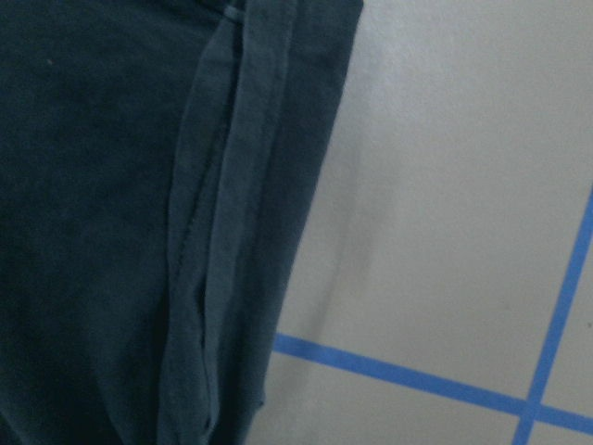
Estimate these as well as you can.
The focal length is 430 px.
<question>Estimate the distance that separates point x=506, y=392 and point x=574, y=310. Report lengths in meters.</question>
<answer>0.063 m</answer>
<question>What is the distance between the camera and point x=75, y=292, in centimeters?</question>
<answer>19.5 cm</answer>
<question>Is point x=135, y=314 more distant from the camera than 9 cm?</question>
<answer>yes</answer>
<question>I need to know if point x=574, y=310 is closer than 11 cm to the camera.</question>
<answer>no</answer>
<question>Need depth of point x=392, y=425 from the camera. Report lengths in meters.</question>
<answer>0.234 m</answer>
